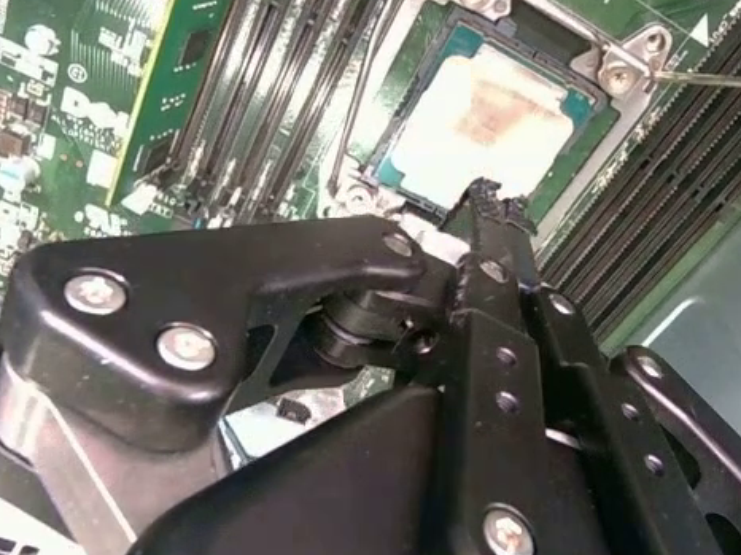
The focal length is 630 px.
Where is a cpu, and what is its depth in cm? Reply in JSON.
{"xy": [485, 108], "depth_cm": 17.7}
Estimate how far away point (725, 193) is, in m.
0.200
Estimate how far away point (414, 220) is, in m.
0.200
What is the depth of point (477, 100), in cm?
17.6
